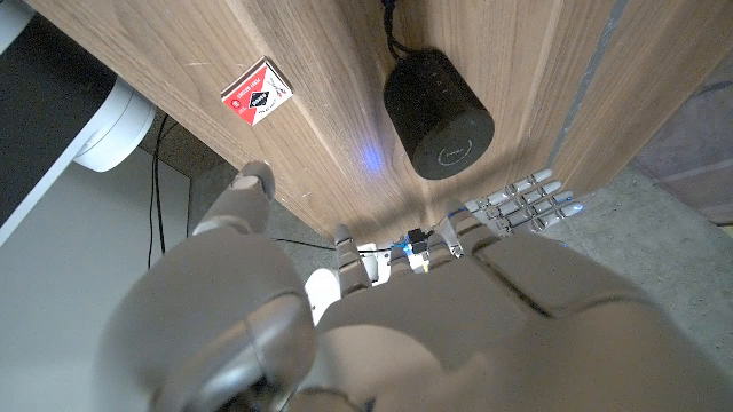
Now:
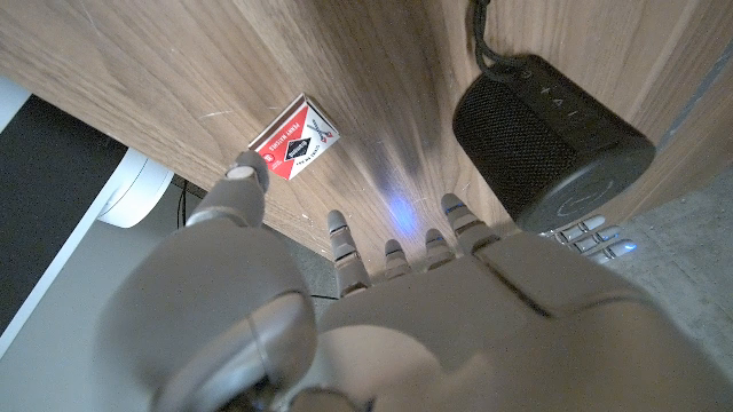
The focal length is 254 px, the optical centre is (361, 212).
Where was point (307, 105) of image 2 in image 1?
[266, 66]
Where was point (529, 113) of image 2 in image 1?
[422, 89]
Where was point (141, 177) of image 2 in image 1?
[119, 124]
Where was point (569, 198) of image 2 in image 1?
[443, 149]
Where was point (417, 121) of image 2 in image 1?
[355, 91]
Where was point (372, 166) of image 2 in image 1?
[322, 125]
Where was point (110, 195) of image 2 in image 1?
[90, 136]
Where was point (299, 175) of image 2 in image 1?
[260, 123]
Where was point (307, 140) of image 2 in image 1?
[266, 93]
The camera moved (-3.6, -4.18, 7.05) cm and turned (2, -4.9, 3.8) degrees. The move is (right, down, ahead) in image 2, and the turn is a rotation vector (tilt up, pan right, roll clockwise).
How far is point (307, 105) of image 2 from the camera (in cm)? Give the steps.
Match in image 1: (266, 66)
Lens distortion: small, but non-square pixels can throw off triangulation
Depth: about 15.8 cm
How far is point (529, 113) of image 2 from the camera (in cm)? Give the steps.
Match in image 1: (422, 89)
Lens distortion: small, but non-square pixels can throw off triangulation
Depth: about 15.8 cm
